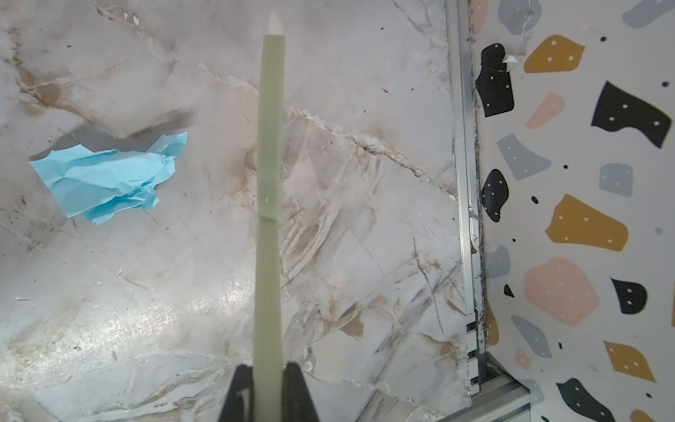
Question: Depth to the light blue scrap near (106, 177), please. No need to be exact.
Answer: 18 centimetres

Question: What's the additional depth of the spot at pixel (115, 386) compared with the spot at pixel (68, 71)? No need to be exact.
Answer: 5 centimetres

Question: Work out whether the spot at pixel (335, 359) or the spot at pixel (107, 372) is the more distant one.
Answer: the spot at pixel (335, 359)

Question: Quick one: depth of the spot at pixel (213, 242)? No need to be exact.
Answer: 23 centimetres

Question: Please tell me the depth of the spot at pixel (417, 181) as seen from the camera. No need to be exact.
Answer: 29 centimetres

